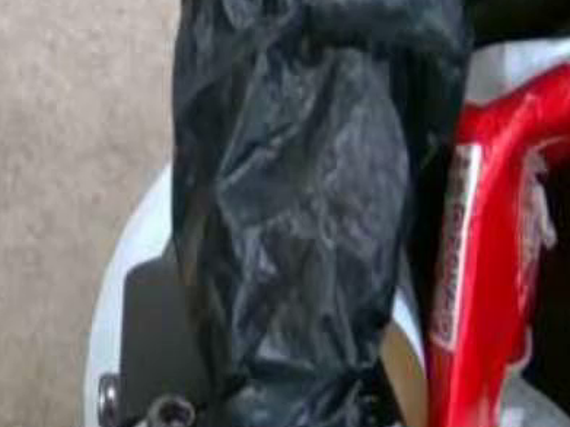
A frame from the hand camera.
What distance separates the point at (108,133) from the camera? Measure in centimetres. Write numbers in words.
Fifty centimetres.
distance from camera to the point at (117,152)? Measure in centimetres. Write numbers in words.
Fifty centimetres.
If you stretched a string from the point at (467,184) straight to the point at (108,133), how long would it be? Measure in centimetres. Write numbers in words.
Thirty-six centimetres.
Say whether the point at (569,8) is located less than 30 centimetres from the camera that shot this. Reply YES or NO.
YES.
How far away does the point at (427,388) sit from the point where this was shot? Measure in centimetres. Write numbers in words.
Eighteen centimetres.
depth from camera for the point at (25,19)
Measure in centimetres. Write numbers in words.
Fifty centimetres.
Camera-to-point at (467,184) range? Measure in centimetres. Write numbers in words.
Nineteen centimetres.
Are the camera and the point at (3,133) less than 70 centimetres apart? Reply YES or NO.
YES.
